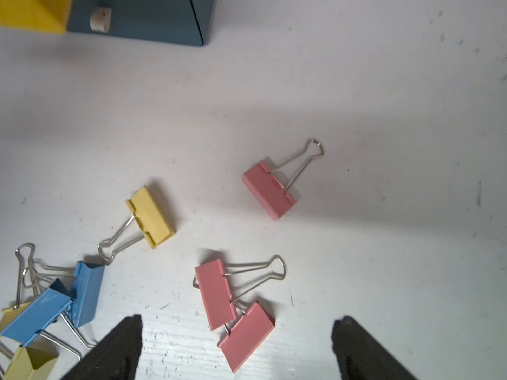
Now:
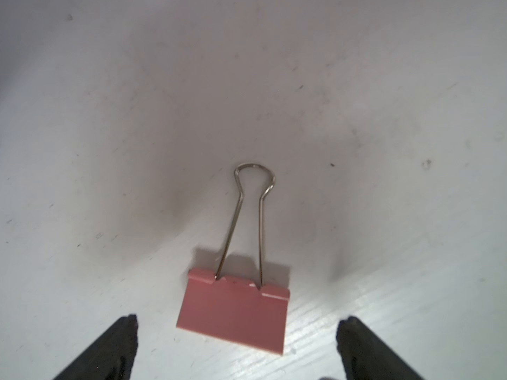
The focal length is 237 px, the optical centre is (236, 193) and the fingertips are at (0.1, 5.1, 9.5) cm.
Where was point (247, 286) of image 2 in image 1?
[280, 185]
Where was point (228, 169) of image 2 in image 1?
[306, 137]
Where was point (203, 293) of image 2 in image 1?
[260, 174]
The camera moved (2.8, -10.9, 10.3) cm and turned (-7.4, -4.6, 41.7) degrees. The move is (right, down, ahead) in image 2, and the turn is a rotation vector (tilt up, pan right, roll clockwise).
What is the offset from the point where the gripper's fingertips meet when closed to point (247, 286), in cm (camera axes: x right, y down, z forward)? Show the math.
In image 1: (280, 185)
Lens distortion: small
With the camera's turn undone = (280, 185) rotated by (7.4, 4.6, -41.7) degrees = (271, 121)
Disparity in y = 121 − 286 = -165 px
Pixels from centre = 121 − 193 = -72 px
Depth = (focal length × move down − pixels from centre × move ahead) ÷ disparity = (237 × (-10.9) − (-72) × 10.3) ÷ (-165) = (-2583.3 − (-741.6)) ÷ (-165) = -1841.7 ÷ (-165) = 11.2 cm
Right of the camera ≈ 0.5 cm
Down from the camera ≈ 4.1 cm
From the fingertips = (right, down, depth) − fingertips = (0.5, 4.1, 11.2) − (0.1, 5.1, 9.5) = (0.4, -1.0, 1.7) cm
Would closing now pinch that exact spot? no
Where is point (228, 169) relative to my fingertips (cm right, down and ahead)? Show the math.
In image 1: (306, 137)
Lens distortion: small
With the camera's turn undone = (306, 137) rotated by (7.4, 4.6, -41.7) degrees = (259, 62)
Disparity in y = 62 − 169 = -107 px
Pixels from centre = 62 − 193 = -131 px
Depth = (focal length × move down − pixels from centre × move ahead) ÷ disparity = (237 × (-10.9) − (-131) × 10.3) ÷ (-107) = (-2583.3 − (-1349.3)) ÷ (-107) = -1234 ÷ (-107) = 11.5 cm
Right of the camera = (x − centre x) × depth ÷ focal length = (228 − 236) × 11.5 ÷ 237 = -0.4 cm
Down from the camera = (y − centre y) × depth ÷ focal length = (169 − 193) × 11.5 ÷ 237 = -1.2 cm
From the fingertips = (right, down, depth) − fingertips = (-0.4, -1.2, 11.5) − (0.1, 5.1, 9.5) = (-0.5, -6.3, 2.0) cm
Would closing now pinch that exact spot? no
